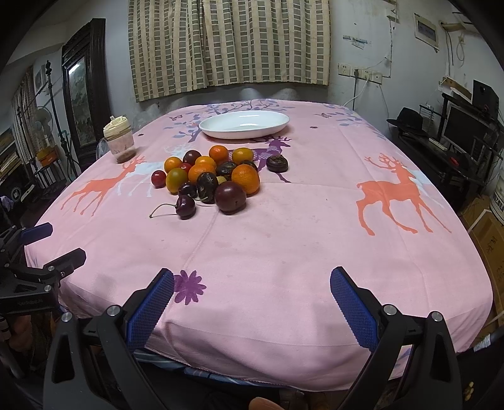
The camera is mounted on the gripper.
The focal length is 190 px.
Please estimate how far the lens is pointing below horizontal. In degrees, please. 39
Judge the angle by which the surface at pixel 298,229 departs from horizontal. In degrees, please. 0
